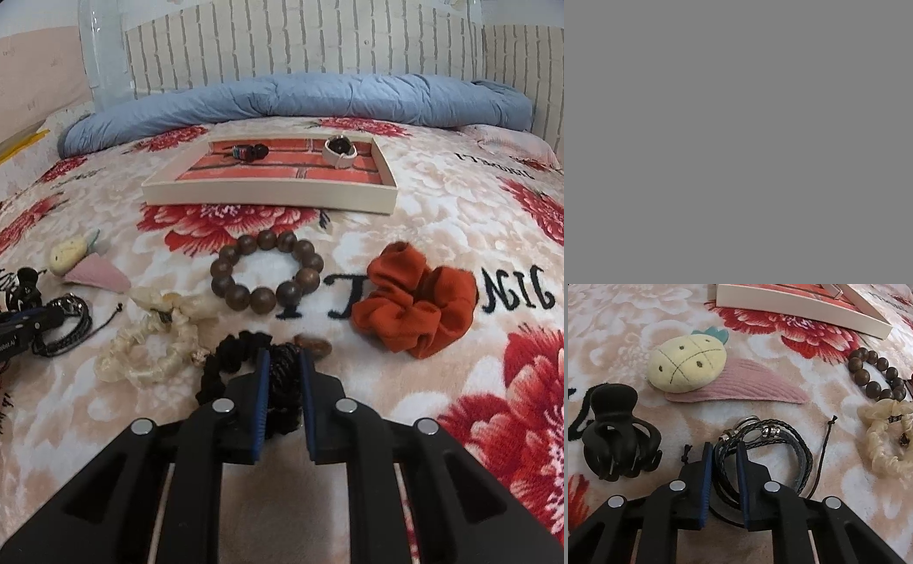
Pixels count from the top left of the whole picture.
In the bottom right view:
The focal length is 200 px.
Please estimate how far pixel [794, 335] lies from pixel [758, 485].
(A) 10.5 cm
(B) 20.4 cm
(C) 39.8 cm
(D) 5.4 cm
(B)
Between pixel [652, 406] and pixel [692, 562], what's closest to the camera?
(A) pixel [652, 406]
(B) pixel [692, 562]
(B)
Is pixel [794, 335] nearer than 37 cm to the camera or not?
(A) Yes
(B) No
(A)
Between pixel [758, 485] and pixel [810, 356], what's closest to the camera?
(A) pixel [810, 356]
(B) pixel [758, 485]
(B)
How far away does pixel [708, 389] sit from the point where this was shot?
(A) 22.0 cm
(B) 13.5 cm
(B)
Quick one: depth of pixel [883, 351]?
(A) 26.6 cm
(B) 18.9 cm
(A)
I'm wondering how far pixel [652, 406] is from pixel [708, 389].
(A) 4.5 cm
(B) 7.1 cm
(A)
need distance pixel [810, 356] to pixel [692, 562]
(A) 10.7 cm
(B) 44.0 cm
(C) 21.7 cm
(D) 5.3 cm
(C)
